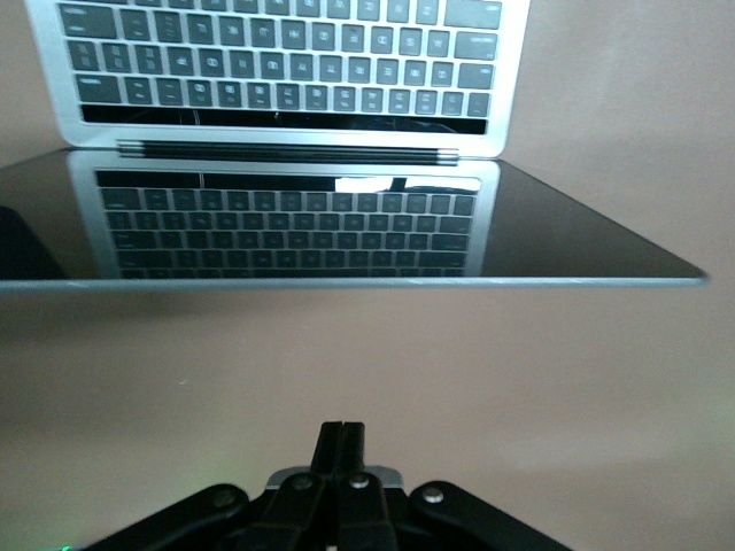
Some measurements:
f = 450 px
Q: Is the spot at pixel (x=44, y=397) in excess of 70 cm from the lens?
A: nope
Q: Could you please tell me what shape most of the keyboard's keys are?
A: Most of the keys are roughly square with slightly rounded corners.
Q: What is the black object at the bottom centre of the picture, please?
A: A robot gripper
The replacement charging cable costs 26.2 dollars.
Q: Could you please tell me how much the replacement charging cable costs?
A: 26.2 dollars
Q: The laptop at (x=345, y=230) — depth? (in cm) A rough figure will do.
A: 20 cm
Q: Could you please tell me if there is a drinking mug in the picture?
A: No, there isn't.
